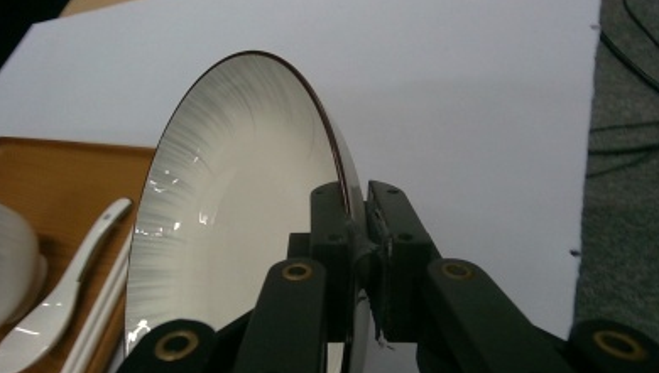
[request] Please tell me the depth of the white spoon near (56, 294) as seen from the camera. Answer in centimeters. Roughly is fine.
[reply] 26 centimeters
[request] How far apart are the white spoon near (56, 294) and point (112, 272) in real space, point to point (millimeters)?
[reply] 47 millimeters
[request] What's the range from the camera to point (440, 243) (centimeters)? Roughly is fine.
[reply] 18 centimeters
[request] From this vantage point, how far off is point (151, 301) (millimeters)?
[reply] 197 millimeters
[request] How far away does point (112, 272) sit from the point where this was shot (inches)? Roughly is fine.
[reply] 10 inches
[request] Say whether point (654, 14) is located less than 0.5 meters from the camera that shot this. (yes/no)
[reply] No
